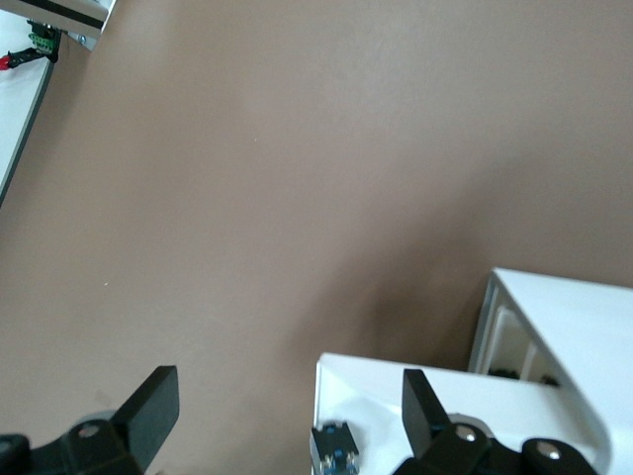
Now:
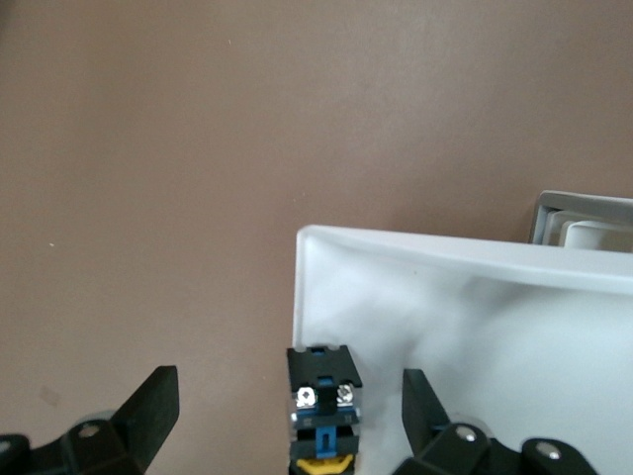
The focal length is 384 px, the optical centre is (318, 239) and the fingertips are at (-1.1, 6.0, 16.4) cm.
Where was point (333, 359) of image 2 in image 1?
[340, 435]
